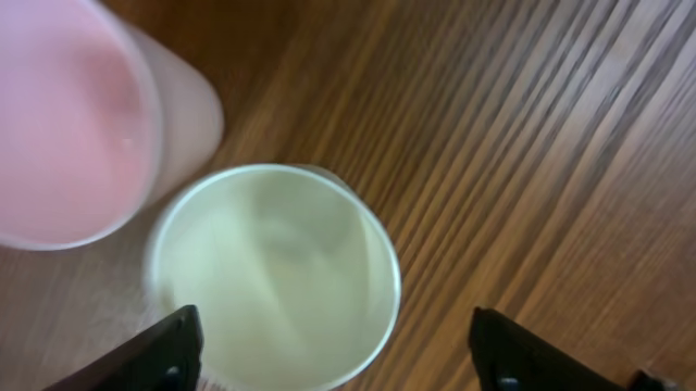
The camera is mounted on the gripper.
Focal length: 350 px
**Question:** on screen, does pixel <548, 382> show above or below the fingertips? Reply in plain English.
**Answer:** In the shot, pixel <548, 382> is below the fingertips.

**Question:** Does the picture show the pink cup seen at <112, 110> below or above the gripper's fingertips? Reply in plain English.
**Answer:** The pink cup seen at <112, 110> appears above the gripper's fingertips in the picture.

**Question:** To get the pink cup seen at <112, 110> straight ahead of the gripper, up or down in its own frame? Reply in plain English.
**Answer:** Shift up.

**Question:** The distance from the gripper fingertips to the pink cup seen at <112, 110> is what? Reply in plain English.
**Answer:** Roughly 89 millimeters.

